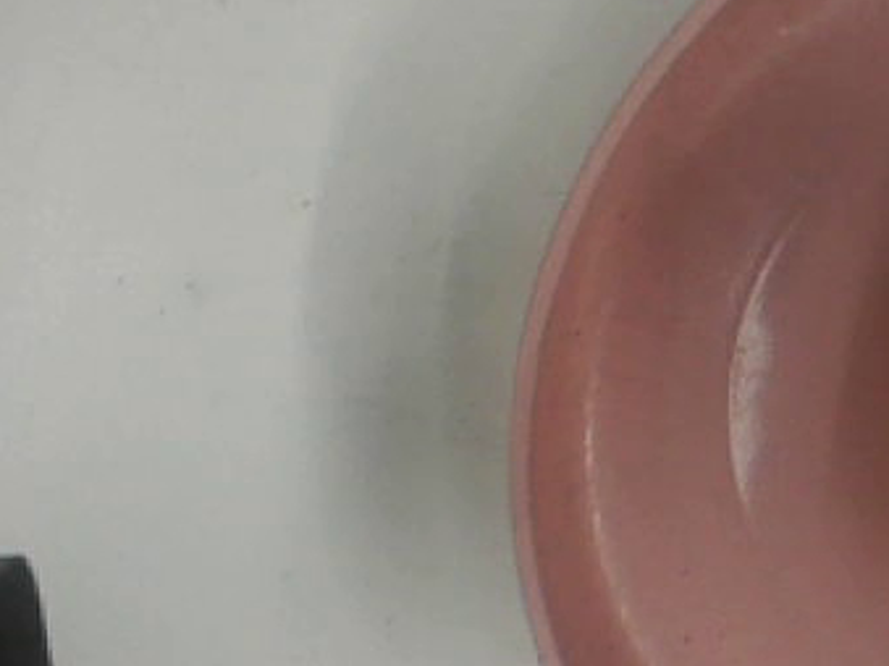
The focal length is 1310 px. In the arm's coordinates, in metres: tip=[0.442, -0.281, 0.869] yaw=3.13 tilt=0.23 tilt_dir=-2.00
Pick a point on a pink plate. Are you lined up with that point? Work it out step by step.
Pink plate: at (759, 496)
Going straight down, the gripper lands at: (420, 357)
Offset right in the picture ≈ 0.062 m
Offset up in the picture ≈ -0.025 m
Picture right, in the arm's axes = (cos(yaw), sin(yaw)) = (cos(3.13), sin(3.13)) = (-1.000, 0.012)
Picture up, in the arm's axes = (-sin(yaw), cos(yaw)) = (-0.012, -1.000)
Move = offset right × picture right + offset up × picture up = 0.062 × (-1.000, 0.012) + (-0.025) × (-0.012, -1.000) = (-0.062, 0.026) m
Target = tip + move = (0.442, -0.281) + (-0.062, 0.026) = (0.380, -0.255) m
Distance to move = √((-0.062)² + 0.026²) = 0.067 m
Lined up (within 0.02 m)? 0.067 ≥ 0.02, so no
